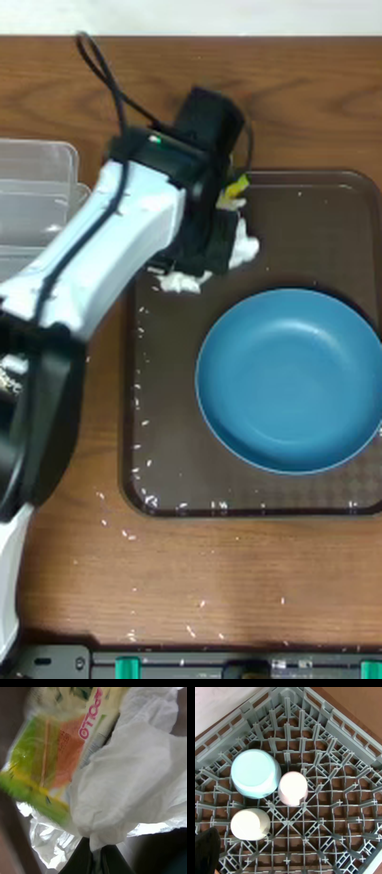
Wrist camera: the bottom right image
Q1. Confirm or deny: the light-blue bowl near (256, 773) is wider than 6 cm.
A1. Yes.

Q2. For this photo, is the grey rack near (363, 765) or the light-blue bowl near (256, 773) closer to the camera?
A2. The light-blue bowl.

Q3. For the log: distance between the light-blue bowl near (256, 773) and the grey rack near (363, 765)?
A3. Around 286 mm.

